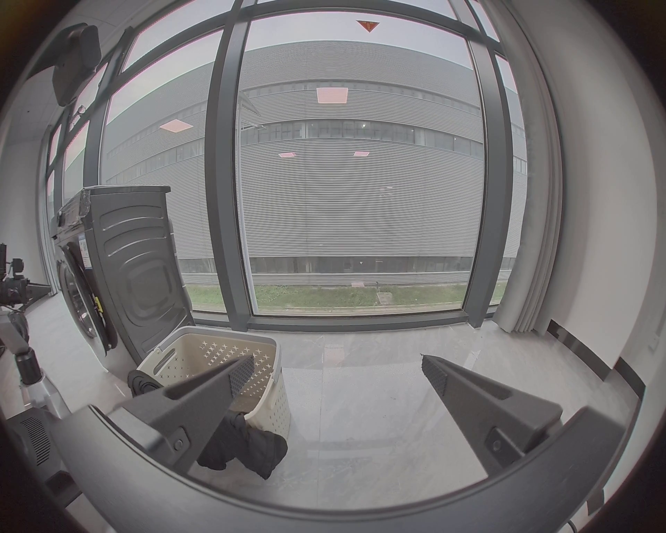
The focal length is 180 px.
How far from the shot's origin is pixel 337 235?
912 millimetres

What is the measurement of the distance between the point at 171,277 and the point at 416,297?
4.252ft

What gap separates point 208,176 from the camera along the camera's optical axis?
0.653 meters

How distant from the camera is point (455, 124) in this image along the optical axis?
70.8cm

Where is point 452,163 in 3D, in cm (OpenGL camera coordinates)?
(65.4, 56.5, -78.9)

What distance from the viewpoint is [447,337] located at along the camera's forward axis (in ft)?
2.990

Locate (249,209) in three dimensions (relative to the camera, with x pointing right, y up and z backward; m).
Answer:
(-0.431, 0.296, -0.854)

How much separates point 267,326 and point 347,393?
594mm

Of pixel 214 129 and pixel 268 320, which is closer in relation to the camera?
pixel 214 129

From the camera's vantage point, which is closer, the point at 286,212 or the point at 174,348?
the point at 174,348

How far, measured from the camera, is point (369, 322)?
102.1cm

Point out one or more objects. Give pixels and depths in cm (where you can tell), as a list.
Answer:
- beige laundry basket [201, 354]: 48.9 cm
- dark grey washing machine [131, 263]
- white curtain [556, 207]

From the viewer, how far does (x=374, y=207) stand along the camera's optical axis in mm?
869

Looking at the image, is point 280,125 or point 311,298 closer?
point 280,125

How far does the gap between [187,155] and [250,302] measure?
3.092 ft

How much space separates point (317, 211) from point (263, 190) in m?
0.295

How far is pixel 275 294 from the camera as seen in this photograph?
101.0 centimetres

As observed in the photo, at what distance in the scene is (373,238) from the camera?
0.920m
